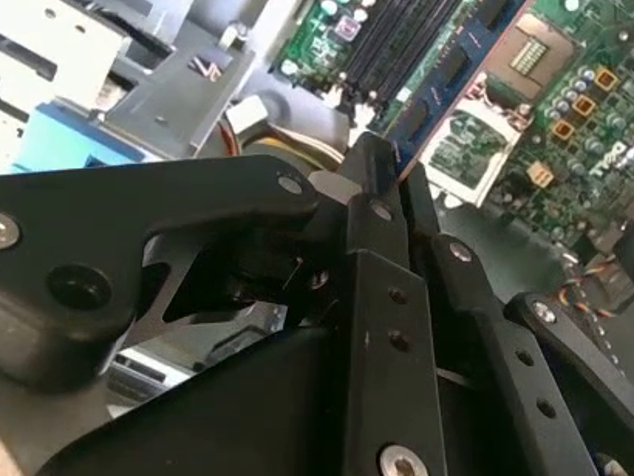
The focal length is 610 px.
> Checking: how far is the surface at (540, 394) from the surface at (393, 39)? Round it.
Straight line: 0.28m.
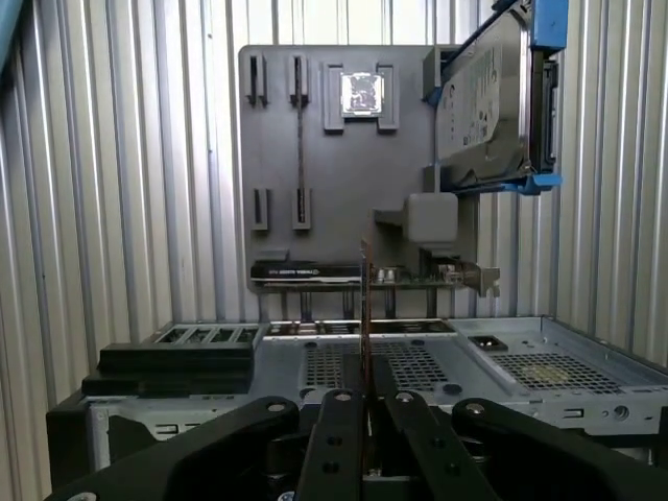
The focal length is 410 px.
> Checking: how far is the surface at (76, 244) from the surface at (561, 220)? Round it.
Straight line: 0.44m.
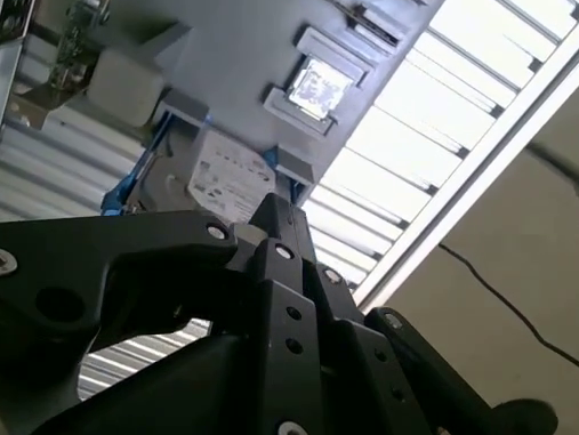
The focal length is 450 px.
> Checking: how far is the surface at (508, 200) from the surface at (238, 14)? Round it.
Straight line: 1.19m.
